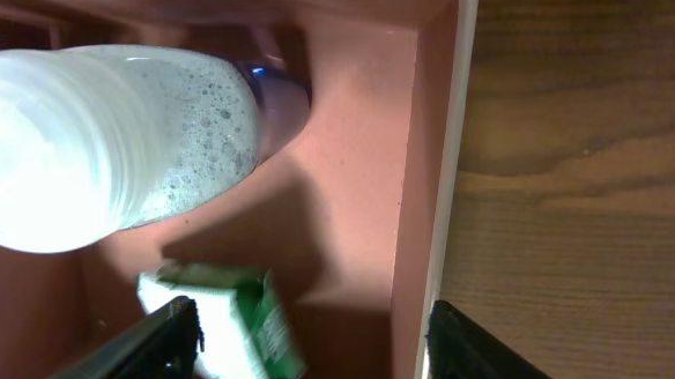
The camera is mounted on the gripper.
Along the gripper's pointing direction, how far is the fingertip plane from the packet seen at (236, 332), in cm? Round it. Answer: 6 centimetres
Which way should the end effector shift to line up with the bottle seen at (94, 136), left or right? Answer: left
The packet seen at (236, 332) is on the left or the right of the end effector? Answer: left
